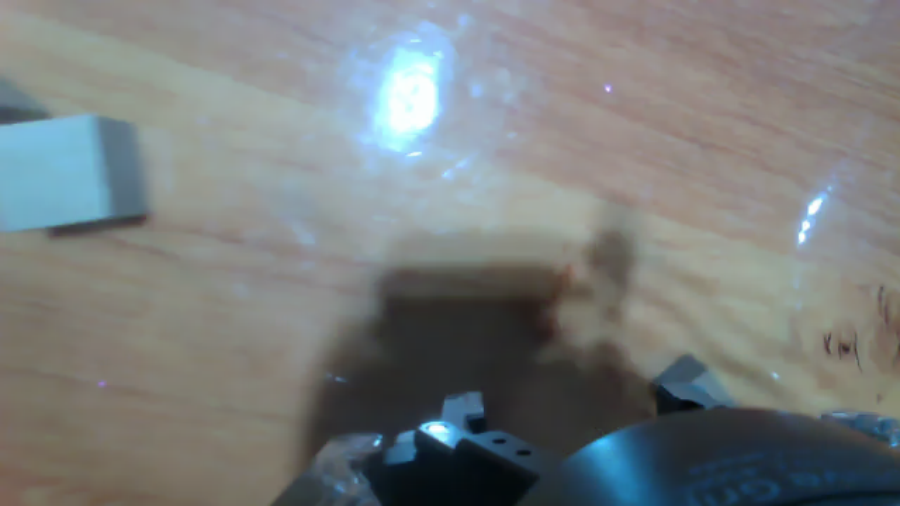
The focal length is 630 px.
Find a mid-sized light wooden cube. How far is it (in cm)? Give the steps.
Pixel: (42, 198)
Opposite edges: (62, 118), (74, 224)
Apparent span = √((74 - 62)² + (224 - 118)²) = 107 px
Actual span ≈ 4.8 cm
Depth = focal length × actual span / apparent span = 630 × 4.8 / 107 = 28.3 cm
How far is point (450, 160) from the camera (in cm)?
31.8
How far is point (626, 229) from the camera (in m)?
0.33
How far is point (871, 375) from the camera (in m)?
0.35
